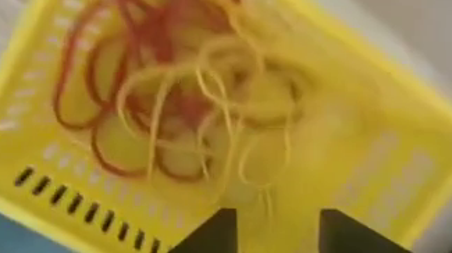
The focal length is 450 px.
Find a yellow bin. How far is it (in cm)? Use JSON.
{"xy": [374, 193], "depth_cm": 18.9}
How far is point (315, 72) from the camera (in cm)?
19.7
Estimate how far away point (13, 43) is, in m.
0.139
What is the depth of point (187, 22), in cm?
19.2
